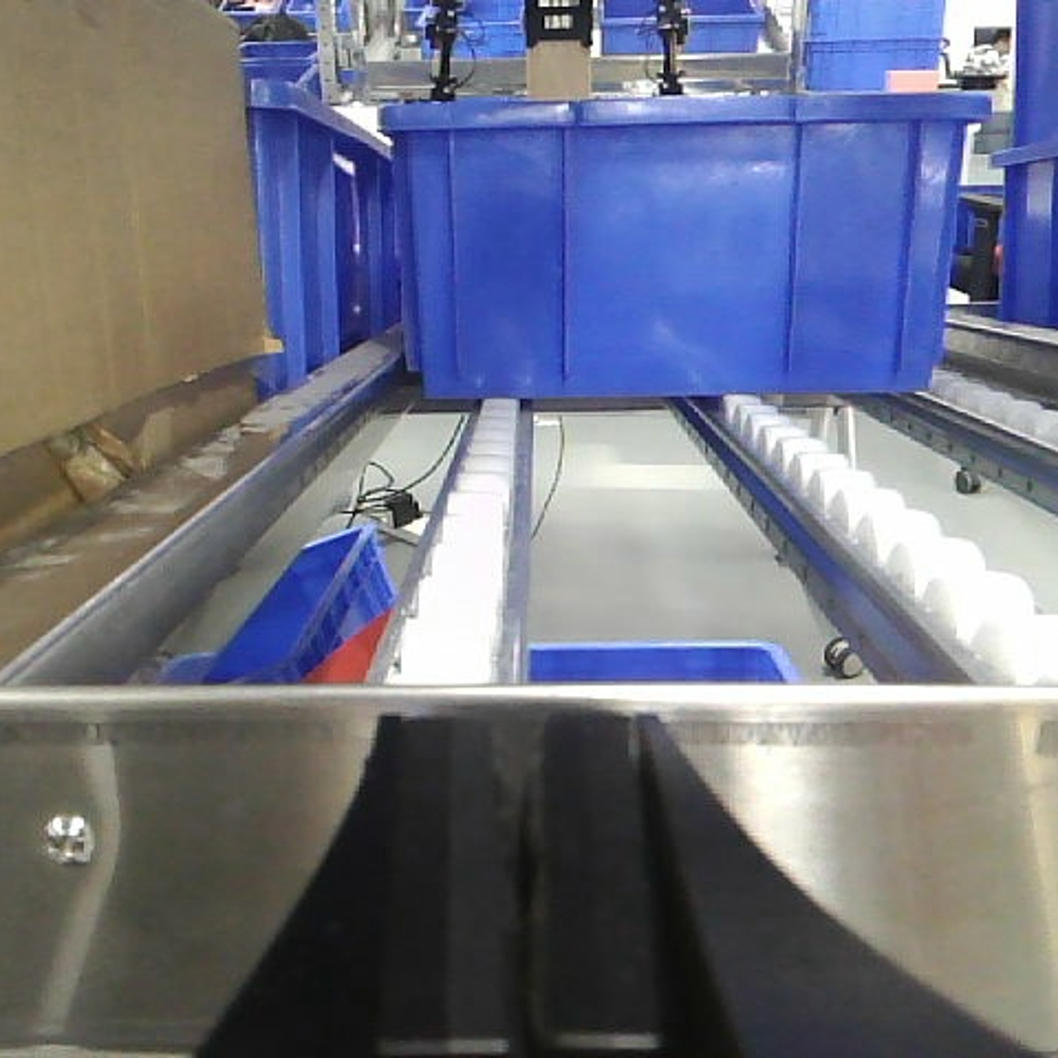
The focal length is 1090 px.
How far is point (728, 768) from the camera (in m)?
0.212
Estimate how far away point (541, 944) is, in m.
0.074
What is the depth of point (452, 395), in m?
0.699
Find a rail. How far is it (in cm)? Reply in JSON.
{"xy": [948, 860], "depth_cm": 16.5}
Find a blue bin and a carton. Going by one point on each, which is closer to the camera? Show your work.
Blue bin: pixel (677, 230), depth ≈ 66.2 cm
Carton: pixel (25, 287), depth ≈ 30.7 cm
Compare the depths: 30.7 < 66.2
Answer: carton
